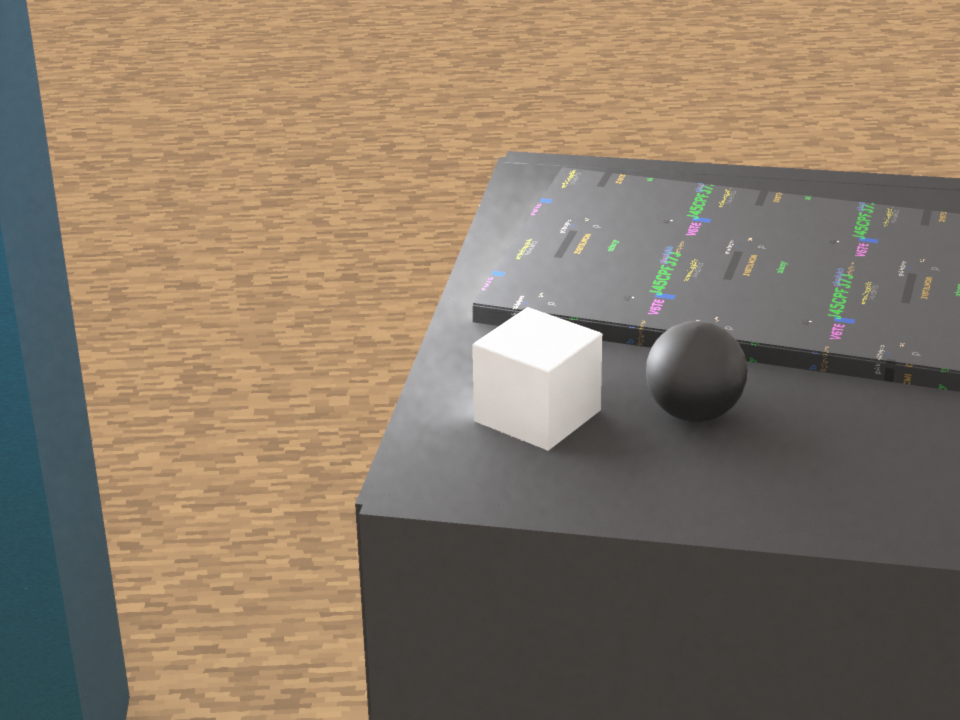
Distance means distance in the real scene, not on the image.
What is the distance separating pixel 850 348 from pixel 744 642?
6.24 inches

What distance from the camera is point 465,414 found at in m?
0.795

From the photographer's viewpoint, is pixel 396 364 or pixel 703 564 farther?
pixel 396 364

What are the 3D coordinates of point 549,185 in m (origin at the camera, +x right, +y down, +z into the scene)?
(0.037, -0.094, 0.991)

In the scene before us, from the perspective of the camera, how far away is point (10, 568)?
2.148m

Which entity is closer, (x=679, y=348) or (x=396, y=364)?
(x=679, y=348)

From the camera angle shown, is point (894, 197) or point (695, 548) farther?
point (894, 197)

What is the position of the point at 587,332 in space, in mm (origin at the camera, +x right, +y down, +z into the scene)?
(45, -12, 775)

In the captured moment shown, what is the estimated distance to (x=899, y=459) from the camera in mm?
759

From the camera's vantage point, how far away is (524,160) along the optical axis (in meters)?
1.019

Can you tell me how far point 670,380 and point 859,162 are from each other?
3.517 meters

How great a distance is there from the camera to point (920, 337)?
2.707 ft

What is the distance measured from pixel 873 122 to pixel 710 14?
80.7cm

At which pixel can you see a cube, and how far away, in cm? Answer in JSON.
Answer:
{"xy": [537, 378], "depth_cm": 75.4}

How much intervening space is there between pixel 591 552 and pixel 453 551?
5.6cm

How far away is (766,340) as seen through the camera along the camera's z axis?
82.5cm

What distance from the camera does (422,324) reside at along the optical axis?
3556mm

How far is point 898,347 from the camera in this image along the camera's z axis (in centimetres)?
81.8
